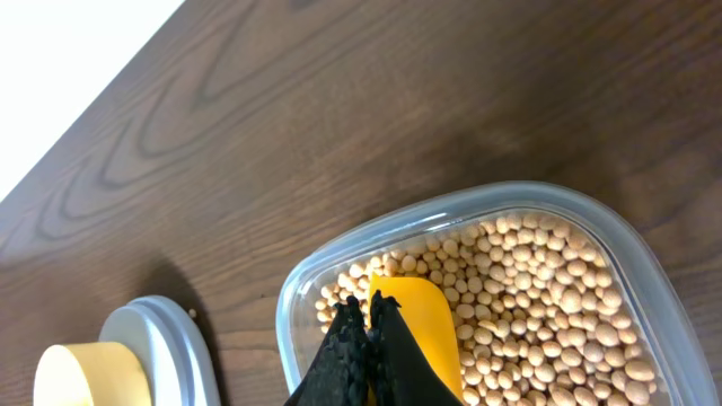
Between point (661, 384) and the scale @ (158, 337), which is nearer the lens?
point (661, 384)
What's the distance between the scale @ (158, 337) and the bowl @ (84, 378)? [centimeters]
about 5.3 centimeters
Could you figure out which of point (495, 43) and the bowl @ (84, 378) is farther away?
the bowl @ (84, 378)
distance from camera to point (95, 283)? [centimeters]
about 43.6 centimeters
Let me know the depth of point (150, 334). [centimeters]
about 30.5 centimeters
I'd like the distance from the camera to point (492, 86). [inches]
about 8.1 inches
